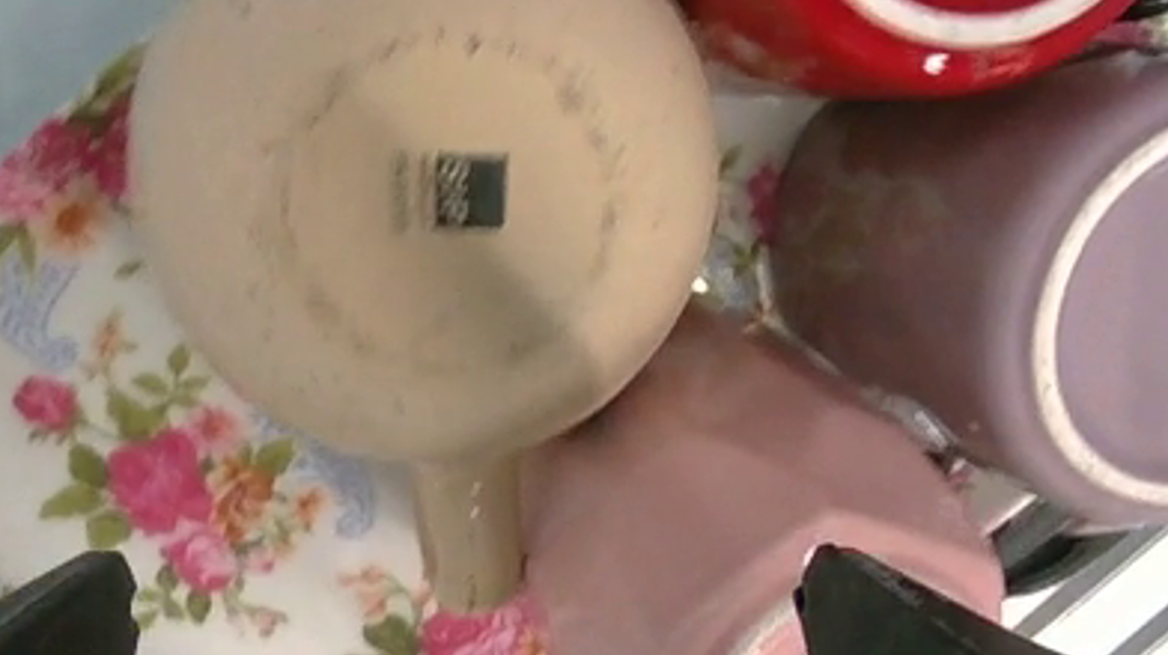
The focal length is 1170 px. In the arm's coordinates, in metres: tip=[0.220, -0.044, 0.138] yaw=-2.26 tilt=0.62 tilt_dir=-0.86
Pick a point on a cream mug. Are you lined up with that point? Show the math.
Cream mug: pixel (424, 150)
Where the gripper would land, going straight down: (438, 477)
Error right in the image ≈ -0.002 m
Error up in the image ≈ 0.051 m
Image right, in the arm's axes = (cos(yaw), sin(yaw)) = (cos(-2.26), sin(-2.26)) = (-0.636, -0.772)
Image up, in the arm's axes = (-sin(yaw), cos(yaw)) = (0.772, -0.636)
Move = error right × image right + error up × image up = -0.002 × (-0.636, -0.772) + 0.051 × (0.772, -0.636) = (0.041, -0.031) m
Target = tip + move = (0.220, -0.044) + (0.041, -0.031) = (0.261, -0.075) m
Length of the move = √(0.041² + (-0.031)²) = 0.051 m
Lined up (within 0.02 m)? 0.051 ≥ 0.02, so no
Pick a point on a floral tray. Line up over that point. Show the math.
Floral tray: pixel (1, 412)
Where the gripper would land, going straight down: (438, 477)
Error right in the image ≈ -0.089 m
Error up in the image ≈ -0.006 m (as if seen from straight overhead; perspective puts the point's pixel above the landing spot)
Image right, in the arm's axes = (cos(yaw), sin(yaw)) = (cos(-2.26), sin(-2.26)) = (-0.636, -0.772)
Image up, in the arm's axes = (-sin(yaw), cos(yaw)) = (0.772, -0.636)
Move = error right × image right + error up × image up = -0.089 × (-0.636, -0.772) + (-0.006) × (0.772, -0.636) = (0.052, 0.073) m
Target = tip + move = (0.220, -0.044) + (0.052, 0.073) = (0.272, 0.029) m
Length of the move = √(0.052² + 0.073²) = 0.090 m
Already lined up (within 0.02 m)? 0.090 ≥ 0.02, so no
